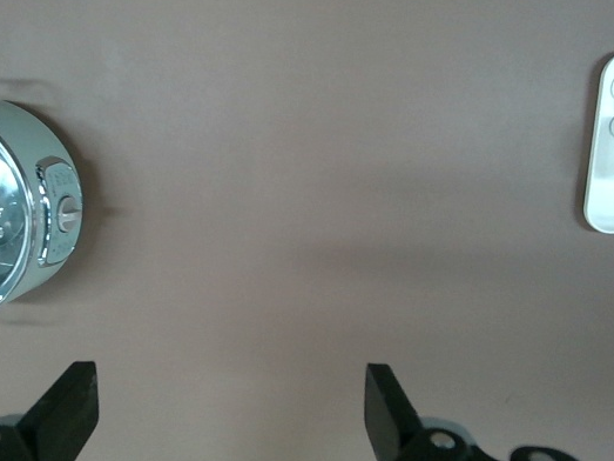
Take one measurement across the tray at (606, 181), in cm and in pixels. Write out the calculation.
Actual span ≈ 20.7 cm
Opposite edges: (607, 62), (607, 233)
Apparent span = 233 − 62 = 171 px
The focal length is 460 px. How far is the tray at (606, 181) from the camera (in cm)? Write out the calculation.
Distance from the camera = focal length × actual span / apparent span = 460 × 20.7 / 171 = 55.7 cm
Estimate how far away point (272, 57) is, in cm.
55.1
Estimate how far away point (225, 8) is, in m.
0.543
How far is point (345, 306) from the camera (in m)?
0.603
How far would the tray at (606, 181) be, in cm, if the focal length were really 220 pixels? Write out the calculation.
Distance from the camera = focal length × actual span / apparent span = 220 × 20.7 / 171 = 26.6 cm
